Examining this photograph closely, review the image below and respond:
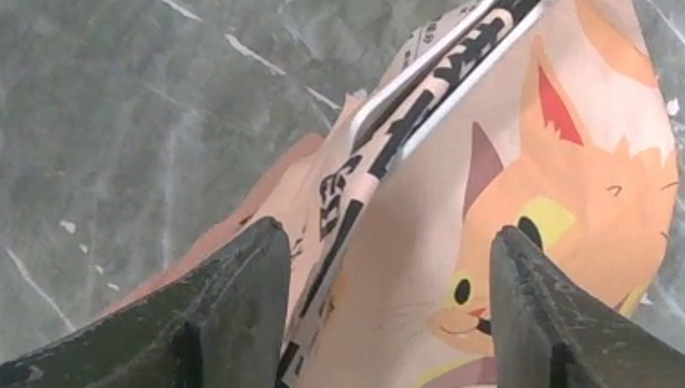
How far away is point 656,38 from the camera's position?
34.7 centimetres

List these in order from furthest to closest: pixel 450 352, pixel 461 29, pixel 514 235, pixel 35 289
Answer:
pixel 35 289
pixel 450 352
pixel 461 29
pixel 514 235

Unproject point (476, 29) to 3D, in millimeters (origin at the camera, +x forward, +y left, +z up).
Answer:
(182, -32, 39)

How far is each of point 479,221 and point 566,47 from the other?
0.058 metres

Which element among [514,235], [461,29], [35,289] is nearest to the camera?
[514,235]

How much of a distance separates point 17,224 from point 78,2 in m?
0.097

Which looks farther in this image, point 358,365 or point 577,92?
point 577,92

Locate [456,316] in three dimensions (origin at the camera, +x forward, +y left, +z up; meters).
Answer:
(0.213, -0.031, -0.033)

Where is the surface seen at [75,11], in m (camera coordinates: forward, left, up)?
(0.341, 0.113, 0.078)

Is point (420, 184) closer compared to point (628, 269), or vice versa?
point (420, 184)

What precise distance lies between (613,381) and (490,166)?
137 mm

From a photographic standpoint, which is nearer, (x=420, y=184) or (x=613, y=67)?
(x=420, y=184)

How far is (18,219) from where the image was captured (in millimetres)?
325

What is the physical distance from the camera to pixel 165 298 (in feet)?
0.354

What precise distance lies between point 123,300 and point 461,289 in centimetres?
16.0

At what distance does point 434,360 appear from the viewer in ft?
0.695

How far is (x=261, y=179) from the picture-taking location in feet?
1.072

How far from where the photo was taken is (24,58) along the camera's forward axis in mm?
336

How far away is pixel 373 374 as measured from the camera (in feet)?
0.657

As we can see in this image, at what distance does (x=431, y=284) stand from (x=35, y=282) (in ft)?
0.603

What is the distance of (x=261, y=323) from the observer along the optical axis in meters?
0.129

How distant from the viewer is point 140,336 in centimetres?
9.4

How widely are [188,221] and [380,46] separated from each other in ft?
0.363
